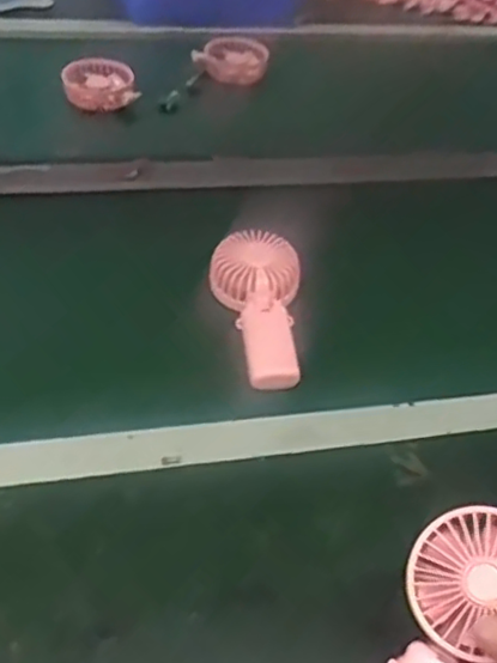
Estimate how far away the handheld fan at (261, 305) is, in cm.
72.3
